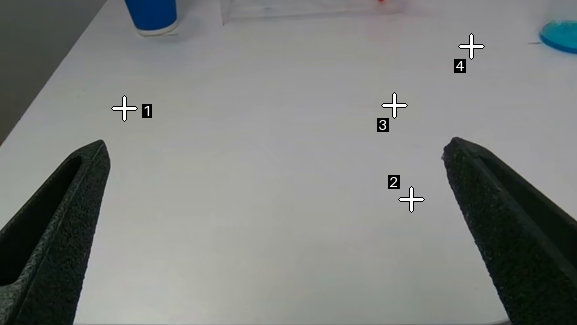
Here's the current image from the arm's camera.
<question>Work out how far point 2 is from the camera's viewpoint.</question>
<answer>I'd estimate 33.1 cm.</answer>
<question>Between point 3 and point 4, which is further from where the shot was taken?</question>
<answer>Point 4 is more distant.</answer>
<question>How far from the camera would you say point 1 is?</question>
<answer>43.2 cm.</answer>
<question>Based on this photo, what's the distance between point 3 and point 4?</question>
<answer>It comes to 14.8 cm.</answer>
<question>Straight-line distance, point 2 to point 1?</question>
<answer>29.5 cm or so.</answer>
